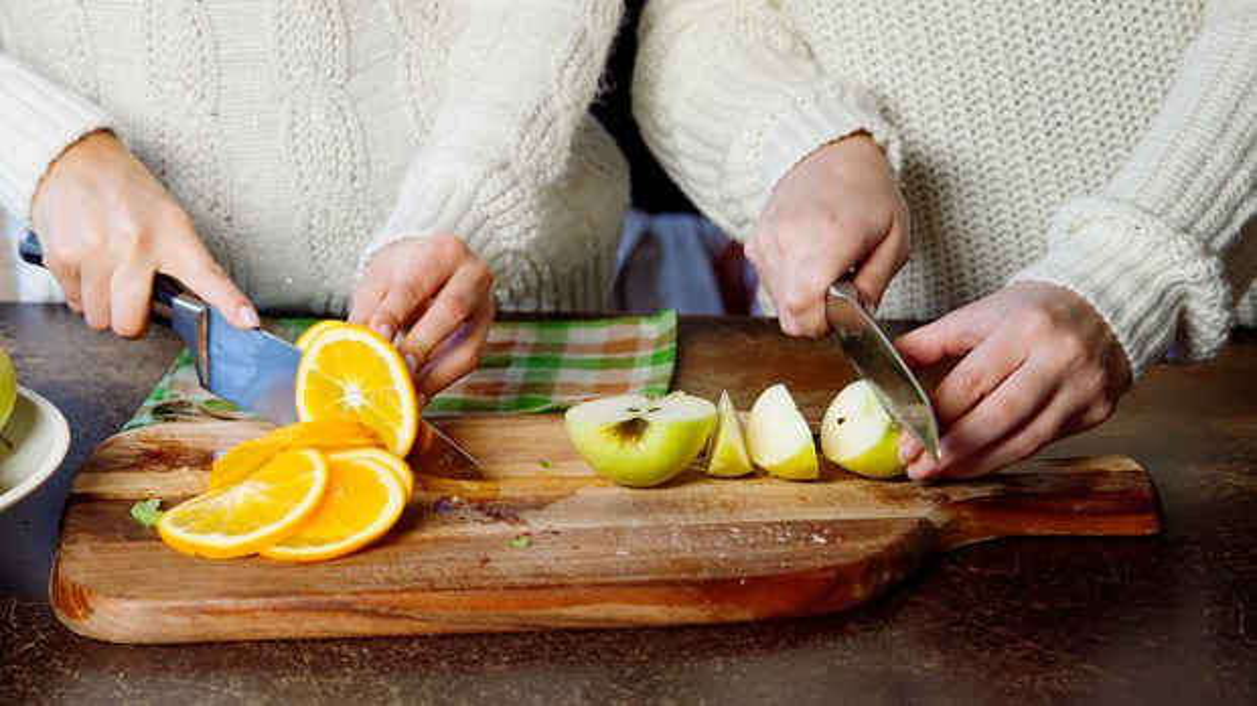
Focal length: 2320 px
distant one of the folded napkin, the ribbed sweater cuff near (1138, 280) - the folded napkin
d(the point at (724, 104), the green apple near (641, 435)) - 29 centimeters
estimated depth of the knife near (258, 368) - 124 centimeters
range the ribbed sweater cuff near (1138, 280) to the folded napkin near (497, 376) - 38 centimeters
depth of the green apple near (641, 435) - 115 centimeters
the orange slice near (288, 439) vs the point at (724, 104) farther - the point at (724, 104)
